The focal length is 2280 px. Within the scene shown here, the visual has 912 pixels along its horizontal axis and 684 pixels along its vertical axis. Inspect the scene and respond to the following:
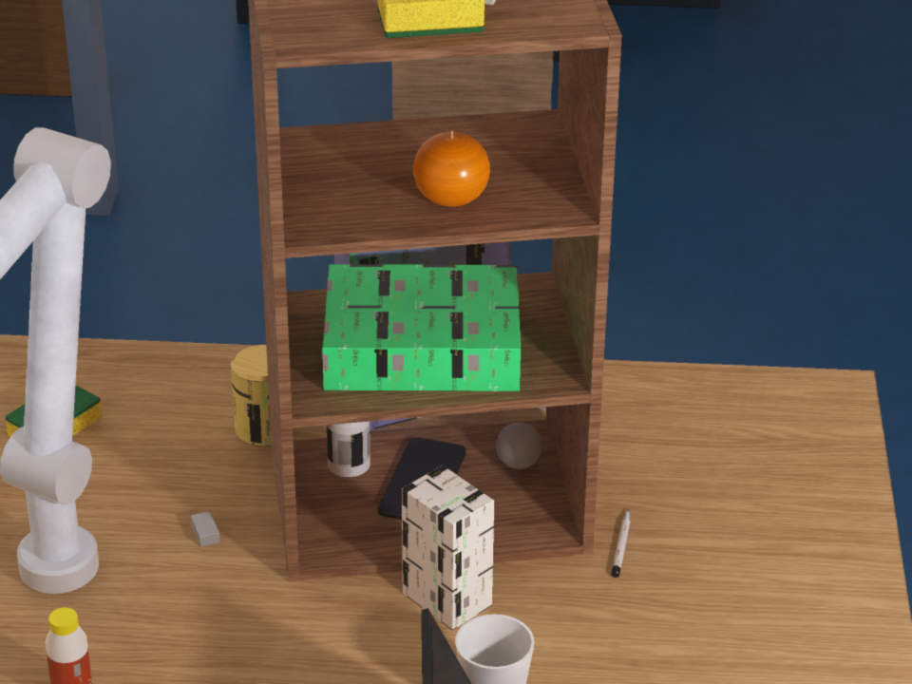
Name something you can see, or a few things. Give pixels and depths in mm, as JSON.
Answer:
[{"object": "block", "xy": [205, 528], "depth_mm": 2711}, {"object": "bottle", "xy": [67, 649], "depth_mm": 2442}]

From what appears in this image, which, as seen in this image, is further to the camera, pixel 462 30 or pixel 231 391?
pixel 231 391

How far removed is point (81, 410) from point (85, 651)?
48.4 centimetres

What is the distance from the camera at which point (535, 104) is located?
450.1 cm

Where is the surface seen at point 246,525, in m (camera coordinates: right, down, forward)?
(-0.252, 0.221, 2.740)

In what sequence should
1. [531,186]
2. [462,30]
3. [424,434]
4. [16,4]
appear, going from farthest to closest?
[16,4], [424,434], [531,186], [462,30]

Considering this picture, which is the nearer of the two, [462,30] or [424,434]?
[462,30]

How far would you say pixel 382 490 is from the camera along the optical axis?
277.5 centimetres

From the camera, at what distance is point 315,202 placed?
246.1 cm

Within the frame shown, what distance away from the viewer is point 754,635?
2.591 meters

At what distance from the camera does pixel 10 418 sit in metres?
2.857

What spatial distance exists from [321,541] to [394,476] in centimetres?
14.1

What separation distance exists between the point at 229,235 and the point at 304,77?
65.8cm

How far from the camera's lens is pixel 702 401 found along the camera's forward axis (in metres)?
2.947

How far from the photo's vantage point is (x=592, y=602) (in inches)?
103.67

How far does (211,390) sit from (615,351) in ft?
4.742

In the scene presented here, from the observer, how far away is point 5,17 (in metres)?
4.917

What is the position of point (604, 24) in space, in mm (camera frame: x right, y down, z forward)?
(151, -323, 2317)
